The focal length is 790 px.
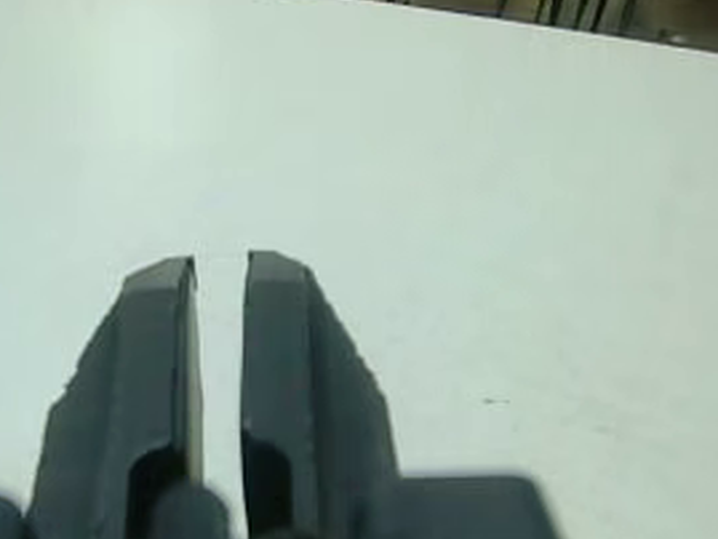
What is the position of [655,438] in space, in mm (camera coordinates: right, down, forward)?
(99, 58, 288)

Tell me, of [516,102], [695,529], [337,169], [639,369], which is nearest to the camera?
[695,529]

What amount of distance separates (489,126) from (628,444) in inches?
9.60

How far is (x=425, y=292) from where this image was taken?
1.127 ft

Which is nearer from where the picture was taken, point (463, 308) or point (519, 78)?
point (463, 308)

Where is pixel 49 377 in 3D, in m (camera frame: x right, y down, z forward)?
(-0.113, 0.040, 0.276)

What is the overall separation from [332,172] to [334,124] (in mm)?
56

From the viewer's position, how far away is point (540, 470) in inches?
10.59

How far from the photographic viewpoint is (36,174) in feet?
1.289

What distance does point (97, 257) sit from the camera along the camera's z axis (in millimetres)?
338

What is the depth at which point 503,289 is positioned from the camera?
351mm

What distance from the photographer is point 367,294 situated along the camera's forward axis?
0.337 metres

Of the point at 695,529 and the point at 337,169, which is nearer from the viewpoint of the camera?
the point at 695,529

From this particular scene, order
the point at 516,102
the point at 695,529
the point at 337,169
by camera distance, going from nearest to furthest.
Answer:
the point at 695,529, the point at 337,169, the point at 516,102

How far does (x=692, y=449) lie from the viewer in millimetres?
286

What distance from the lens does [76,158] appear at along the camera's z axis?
1.347 ft

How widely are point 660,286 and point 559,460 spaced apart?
12.1 cm

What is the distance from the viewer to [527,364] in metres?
0.313

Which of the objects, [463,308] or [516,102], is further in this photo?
[516,102]

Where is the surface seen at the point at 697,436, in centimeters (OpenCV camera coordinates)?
(11.4, 5.7, 29.2)

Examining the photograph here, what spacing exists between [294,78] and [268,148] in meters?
0.098

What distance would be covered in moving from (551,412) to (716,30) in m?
2.590

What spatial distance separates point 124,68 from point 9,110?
9.4 centimetres
